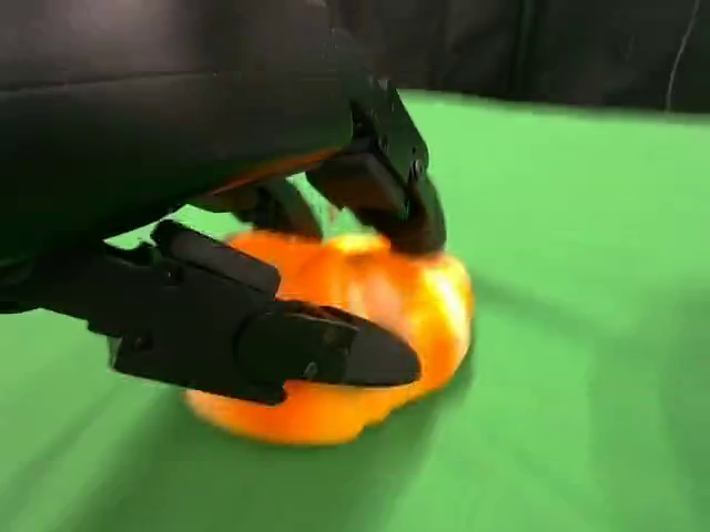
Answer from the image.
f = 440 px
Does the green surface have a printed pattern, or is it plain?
It looks plain green, with only soft shadows across it.
What's the range from the camera to the spot at pixel (99, 367)?
roughly 161 millimetres
What's the camera's distance to the spot at pixel (579, 59)?
roughly 720 millimetres
Under 300 millimetres from the camera, the spot at pixel (372, 440)?
yep
the depth at the orange loaf near (433, 319)?
roughly 133 millimetres
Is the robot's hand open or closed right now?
Partly open, with its fingers curled
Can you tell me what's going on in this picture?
A black robotic hand with jointed fingers is reaching over a bright orange, lumpy object resting on a green surface. The background behind the surface is dark, and the picture is rather blurry.
